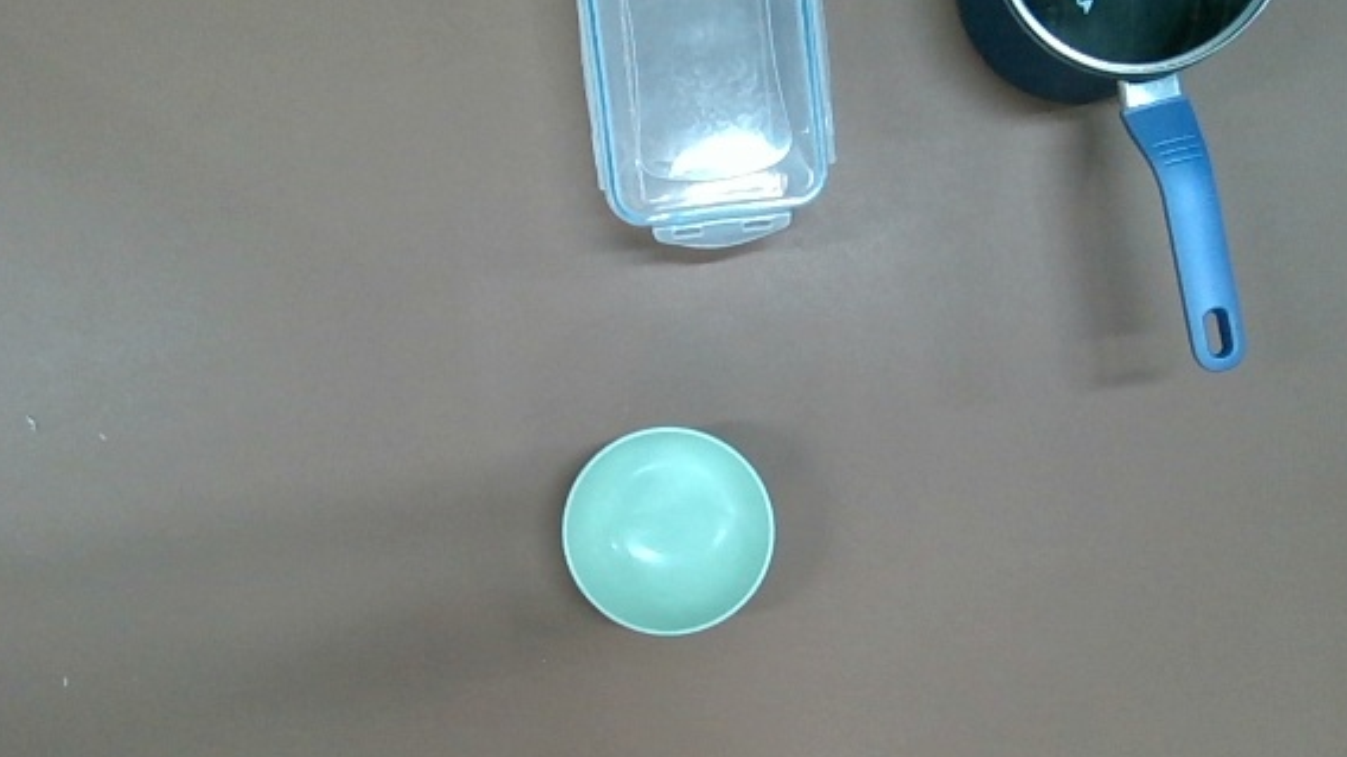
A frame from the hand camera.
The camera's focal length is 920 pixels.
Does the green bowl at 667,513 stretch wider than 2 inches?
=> yes
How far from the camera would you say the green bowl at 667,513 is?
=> roughly 625 millimetres
